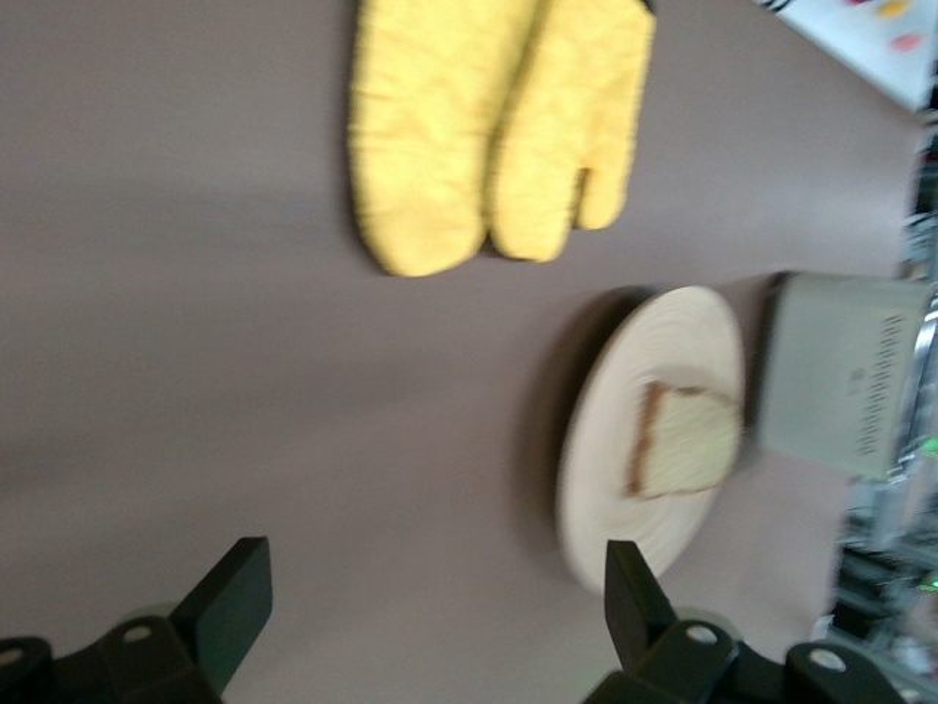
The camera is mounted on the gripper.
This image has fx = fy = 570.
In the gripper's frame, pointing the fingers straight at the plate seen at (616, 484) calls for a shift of 15 cm to the right and 9 cm down.
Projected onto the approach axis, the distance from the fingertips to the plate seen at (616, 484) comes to 37 cm.
